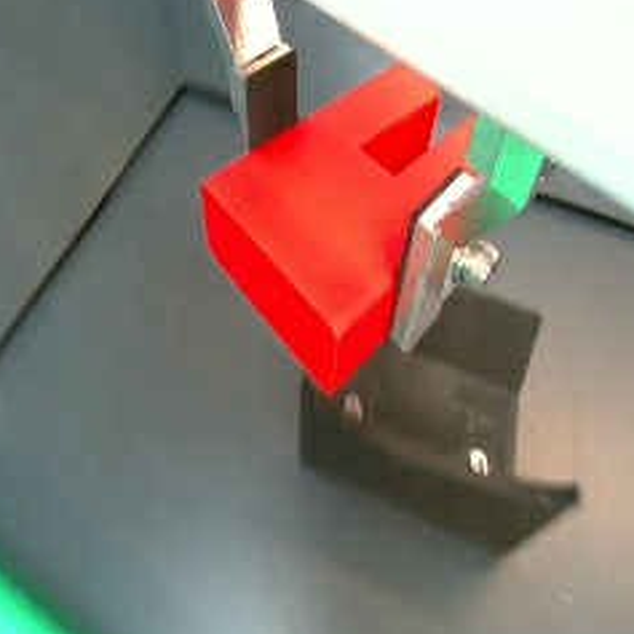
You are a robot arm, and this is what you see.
**Need to know the nearer one: the point at column 287, row 223 or the point at column 557, row 30.
(a) the point at column 287, row 223
(b) the point at column 557, row 30**
b

**Is the point at column 456, row 268 less than 5 cm away from where the picture was taken?
(a) No
(b) Yes**
a

**distance camera the point at column 333, row 378
(a) 70.5 cm
(b) 12.3 cm
(c) 22.0 cm
(d) 39.4 cm**
b

**Would you say the point at column 359, row 38 lies more than 73 cm from where the camera is?
(a) Yes
(b) No**
b

**Find the depth of the point at column 381, row 488.
(a) 44.9 cm
(b) 22.7 cm**
b

**I'd like the distance from the camera to the point at column 632, row 260.
(a) 32.6 cm
(b) 64.8 cm
(c) 16.4 cm
(d) 8.2 cm**
a

